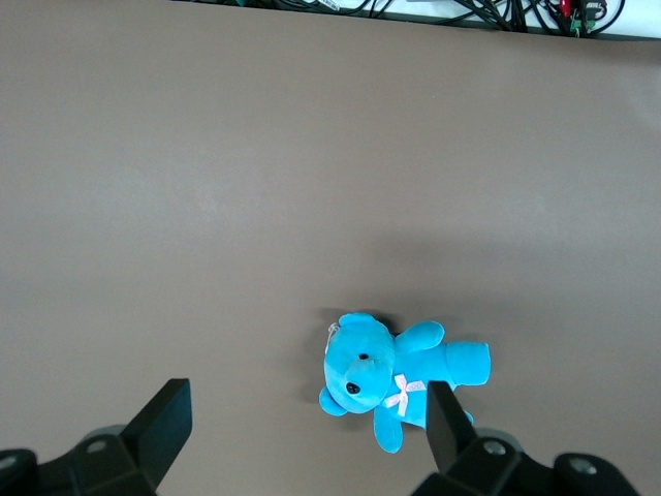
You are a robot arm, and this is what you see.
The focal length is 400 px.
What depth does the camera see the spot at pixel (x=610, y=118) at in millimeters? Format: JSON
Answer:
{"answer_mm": 564}
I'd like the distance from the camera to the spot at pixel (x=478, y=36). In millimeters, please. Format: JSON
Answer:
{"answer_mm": 564}
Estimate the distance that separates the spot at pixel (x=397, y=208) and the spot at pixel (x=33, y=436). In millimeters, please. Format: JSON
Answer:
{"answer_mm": 631}
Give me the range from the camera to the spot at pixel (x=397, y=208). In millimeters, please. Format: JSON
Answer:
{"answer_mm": 565}
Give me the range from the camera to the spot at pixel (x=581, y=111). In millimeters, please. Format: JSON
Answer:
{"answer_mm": 562}
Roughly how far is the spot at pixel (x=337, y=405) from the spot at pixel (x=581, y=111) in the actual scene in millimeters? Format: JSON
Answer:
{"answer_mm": 529}
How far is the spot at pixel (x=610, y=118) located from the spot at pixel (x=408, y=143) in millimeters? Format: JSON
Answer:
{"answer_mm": 290}
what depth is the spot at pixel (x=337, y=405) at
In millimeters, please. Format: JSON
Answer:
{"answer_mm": 517}
